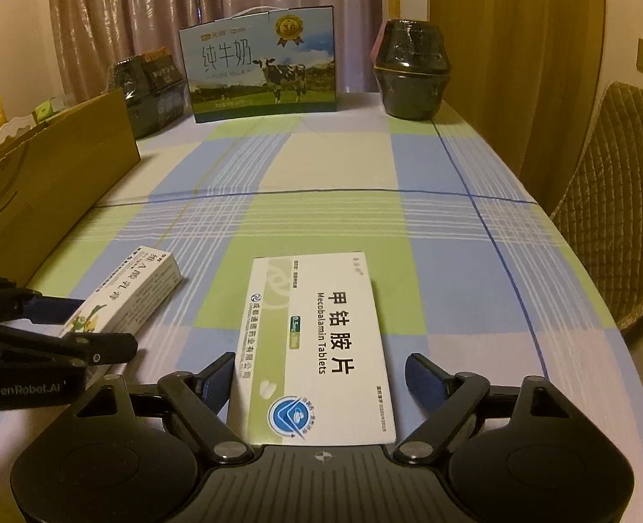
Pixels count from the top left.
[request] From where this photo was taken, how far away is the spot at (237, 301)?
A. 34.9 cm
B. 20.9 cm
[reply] B
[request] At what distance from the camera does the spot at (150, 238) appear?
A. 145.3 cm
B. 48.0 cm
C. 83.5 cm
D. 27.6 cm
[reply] D
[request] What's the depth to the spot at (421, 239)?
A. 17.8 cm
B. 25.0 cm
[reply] B
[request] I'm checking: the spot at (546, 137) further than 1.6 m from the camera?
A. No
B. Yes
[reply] A
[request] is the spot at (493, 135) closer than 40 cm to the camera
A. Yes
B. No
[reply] B
